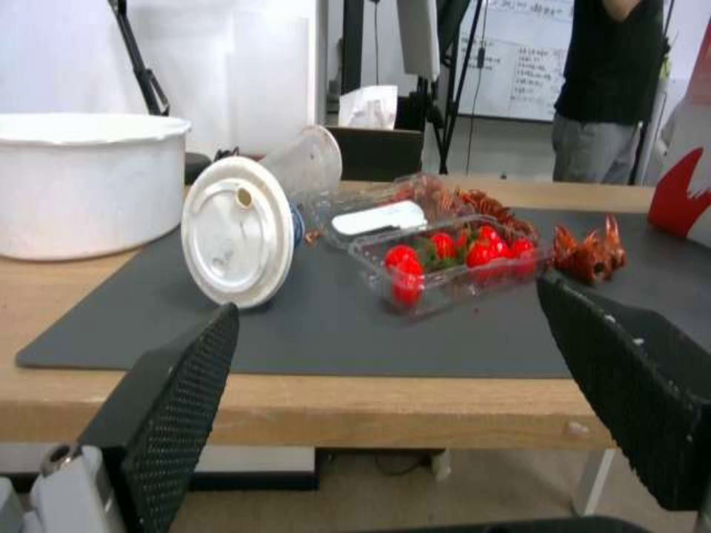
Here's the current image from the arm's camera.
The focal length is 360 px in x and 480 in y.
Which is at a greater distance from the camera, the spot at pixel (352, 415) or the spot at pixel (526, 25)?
The spot at pixel (526, 25).
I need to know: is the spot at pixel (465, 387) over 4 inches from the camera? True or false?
True.
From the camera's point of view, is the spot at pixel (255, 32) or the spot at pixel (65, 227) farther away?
The spot at pixel (255, 32).
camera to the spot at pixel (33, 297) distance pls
11.4 inches.
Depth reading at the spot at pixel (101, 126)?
19.3 inches.
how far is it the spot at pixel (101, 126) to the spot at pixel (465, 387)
21.0 inches.
